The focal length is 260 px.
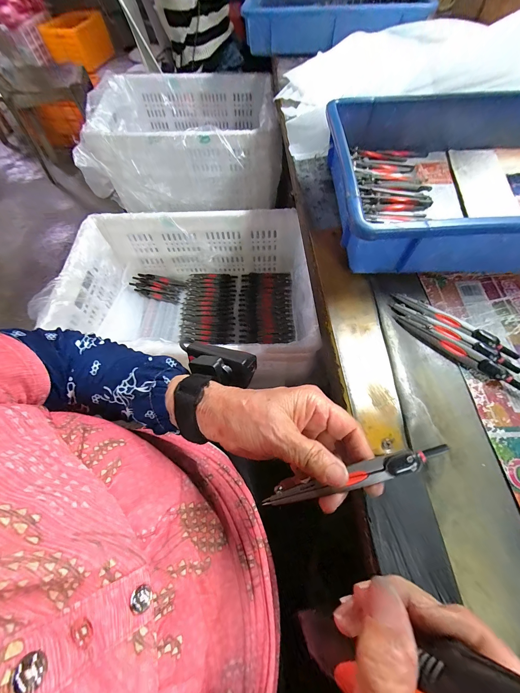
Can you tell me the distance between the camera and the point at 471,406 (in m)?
0.244

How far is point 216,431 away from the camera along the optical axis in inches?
8.66

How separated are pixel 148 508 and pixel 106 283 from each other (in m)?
0.572

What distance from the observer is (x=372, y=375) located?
0.257 metres

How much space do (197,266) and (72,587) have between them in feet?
2.191

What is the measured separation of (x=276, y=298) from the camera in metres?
0.671

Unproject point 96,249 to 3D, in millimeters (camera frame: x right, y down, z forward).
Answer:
(-352, -209, 565)

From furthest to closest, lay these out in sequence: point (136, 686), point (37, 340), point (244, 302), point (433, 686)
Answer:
point (244, 302)
point (37, 340)
point (136, 686)
point (433, 686)

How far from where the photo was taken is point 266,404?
19.9 cm

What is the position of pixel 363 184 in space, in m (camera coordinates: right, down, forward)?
(0.145, -0.229, 0.371)

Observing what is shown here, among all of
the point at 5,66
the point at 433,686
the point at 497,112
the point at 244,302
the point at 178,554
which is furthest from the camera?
the point at 5,66

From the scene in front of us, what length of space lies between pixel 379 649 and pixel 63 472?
18.5 centimetres

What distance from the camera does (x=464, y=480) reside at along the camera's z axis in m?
0.218

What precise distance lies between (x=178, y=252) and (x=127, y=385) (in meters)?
0.509

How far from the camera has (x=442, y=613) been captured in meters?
0.115

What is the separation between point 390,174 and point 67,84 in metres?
1.535

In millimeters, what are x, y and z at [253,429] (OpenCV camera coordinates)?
(-5, 60, 189)

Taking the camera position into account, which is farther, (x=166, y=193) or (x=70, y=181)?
(x=70, y=181)

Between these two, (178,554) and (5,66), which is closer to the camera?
(178,554)

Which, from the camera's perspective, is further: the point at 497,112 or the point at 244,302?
the point at 244,302

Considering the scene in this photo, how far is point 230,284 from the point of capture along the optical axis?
0.702m

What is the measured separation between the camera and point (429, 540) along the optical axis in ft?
0.629

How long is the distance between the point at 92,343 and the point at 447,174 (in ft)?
1.766
